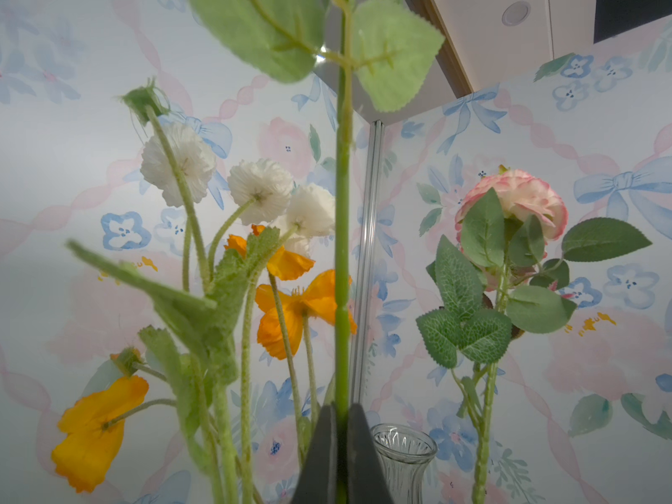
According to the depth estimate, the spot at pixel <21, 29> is 35 cm from the camera.
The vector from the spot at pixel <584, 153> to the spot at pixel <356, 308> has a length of 62 cm.
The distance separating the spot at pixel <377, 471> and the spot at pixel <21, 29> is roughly 57 cm.
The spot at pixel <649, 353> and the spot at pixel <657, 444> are 13 cm apart.
